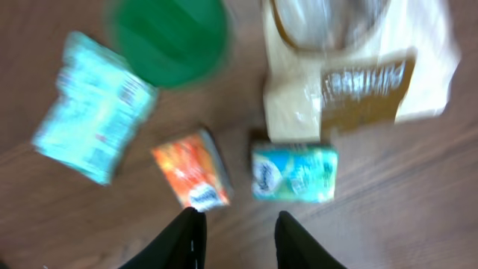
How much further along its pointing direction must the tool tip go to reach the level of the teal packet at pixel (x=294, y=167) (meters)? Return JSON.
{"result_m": 0.109}
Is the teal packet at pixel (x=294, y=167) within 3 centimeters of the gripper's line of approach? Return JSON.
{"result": false}
